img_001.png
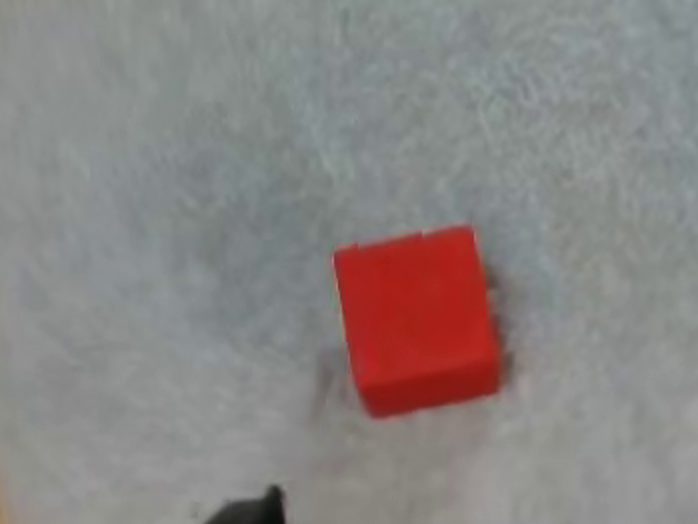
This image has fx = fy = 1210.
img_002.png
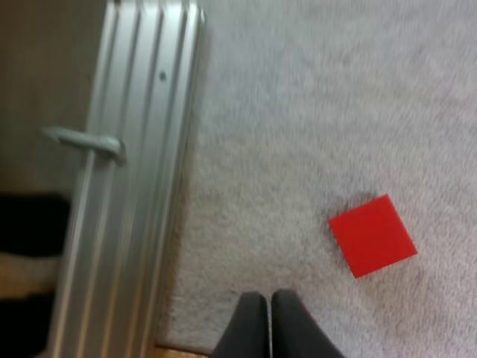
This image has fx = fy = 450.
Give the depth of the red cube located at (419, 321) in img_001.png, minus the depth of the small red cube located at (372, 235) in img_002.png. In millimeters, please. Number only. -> 56
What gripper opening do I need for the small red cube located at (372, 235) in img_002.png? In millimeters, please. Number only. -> 40
